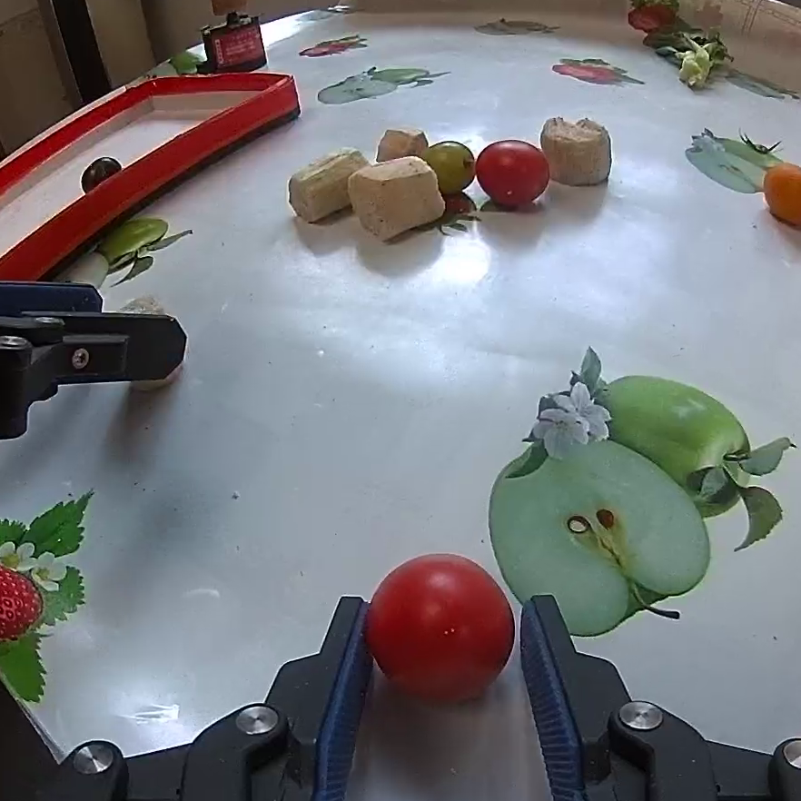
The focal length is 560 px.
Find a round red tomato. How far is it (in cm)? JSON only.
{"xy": [440, 628], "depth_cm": 10.1}
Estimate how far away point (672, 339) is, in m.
0.179
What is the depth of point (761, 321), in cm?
18.5
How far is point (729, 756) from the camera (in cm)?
7.1
